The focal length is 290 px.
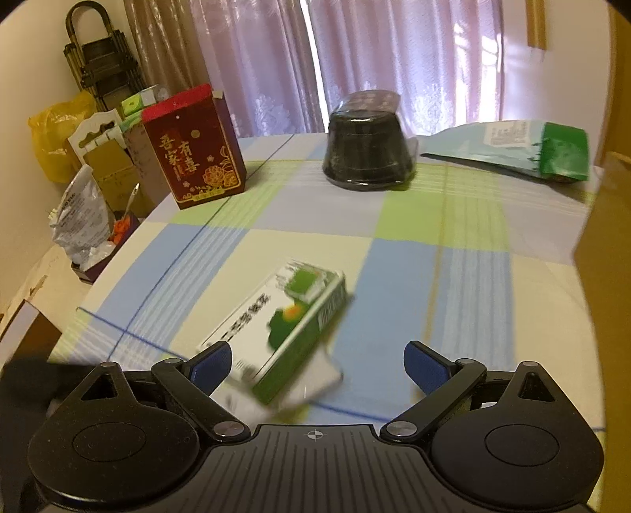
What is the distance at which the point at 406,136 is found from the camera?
344 millimetres

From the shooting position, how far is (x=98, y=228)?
828 mm

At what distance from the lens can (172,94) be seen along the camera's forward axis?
1.353 metres

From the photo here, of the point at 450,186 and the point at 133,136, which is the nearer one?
the point at 450,186

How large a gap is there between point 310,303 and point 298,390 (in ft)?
0.211

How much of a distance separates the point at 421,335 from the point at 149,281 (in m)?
0.296

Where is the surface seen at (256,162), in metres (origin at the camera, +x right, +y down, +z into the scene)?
(-0.100, -0.184, 0.463)

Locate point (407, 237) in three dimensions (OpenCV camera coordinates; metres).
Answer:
(0.092, -0.035, 0.286)

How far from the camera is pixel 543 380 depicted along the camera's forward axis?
0.213ft

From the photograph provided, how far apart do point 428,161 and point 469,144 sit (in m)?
0.072

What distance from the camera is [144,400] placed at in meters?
0.076

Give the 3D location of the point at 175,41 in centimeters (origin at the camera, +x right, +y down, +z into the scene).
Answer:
(-76.4, -125.9, 109.7)

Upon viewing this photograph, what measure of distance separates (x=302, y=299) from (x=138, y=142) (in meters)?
1.003

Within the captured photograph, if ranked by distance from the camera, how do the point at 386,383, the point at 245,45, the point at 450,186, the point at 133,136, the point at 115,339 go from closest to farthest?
the point at 386,383 → the point at 115,339 → the point at 450,186 → the point at 133,136 → the point at 245,45

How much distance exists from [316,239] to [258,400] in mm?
175

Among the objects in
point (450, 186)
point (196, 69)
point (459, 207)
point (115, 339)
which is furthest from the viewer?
point (196, 69)

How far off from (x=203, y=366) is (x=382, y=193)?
0.991 ft

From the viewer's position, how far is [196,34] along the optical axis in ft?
3.381

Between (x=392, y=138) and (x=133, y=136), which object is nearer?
(x=392, y=138)

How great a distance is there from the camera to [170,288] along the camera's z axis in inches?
11.62

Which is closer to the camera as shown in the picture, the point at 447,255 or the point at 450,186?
the point at 447,255

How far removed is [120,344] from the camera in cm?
25.2

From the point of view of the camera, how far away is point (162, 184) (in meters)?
0.990
